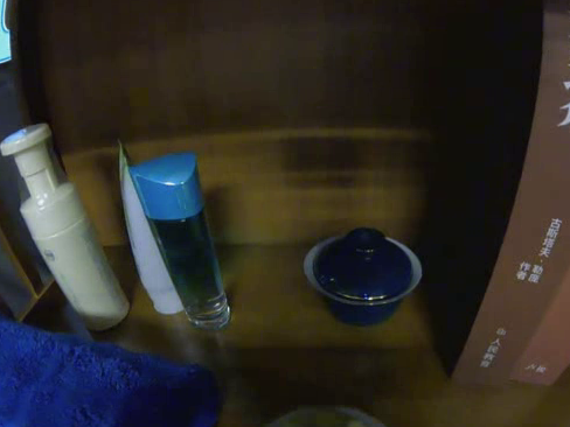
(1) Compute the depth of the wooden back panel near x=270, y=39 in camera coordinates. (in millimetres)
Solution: 248
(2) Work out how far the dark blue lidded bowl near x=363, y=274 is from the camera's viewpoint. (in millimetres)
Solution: 220
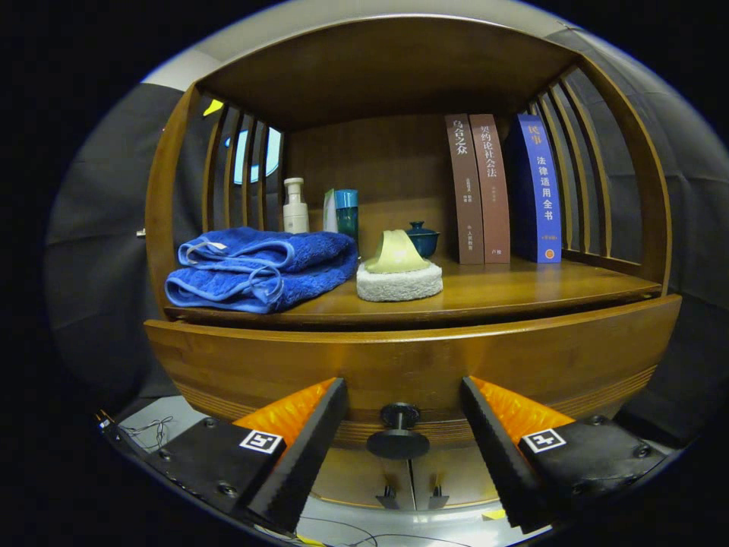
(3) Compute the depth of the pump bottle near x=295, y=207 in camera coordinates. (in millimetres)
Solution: 393
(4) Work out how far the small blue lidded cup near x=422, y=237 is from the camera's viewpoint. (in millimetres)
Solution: 359
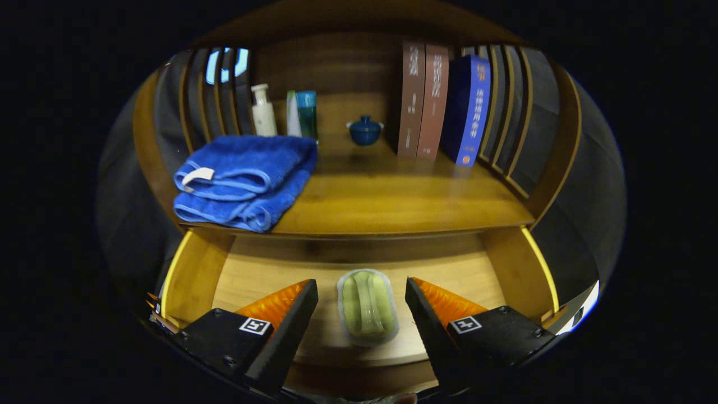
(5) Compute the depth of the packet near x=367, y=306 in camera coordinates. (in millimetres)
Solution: 188
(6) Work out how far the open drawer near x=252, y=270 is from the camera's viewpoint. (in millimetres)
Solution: 243
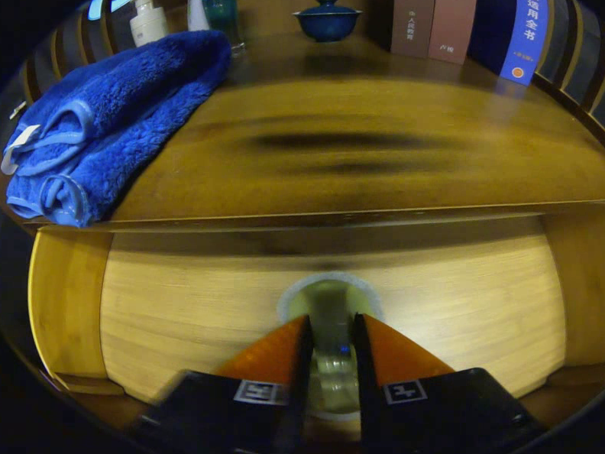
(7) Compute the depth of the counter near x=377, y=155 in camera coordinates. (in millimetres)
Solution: 91
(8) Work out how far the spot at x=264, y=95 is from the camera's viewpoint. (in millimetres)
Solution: 130
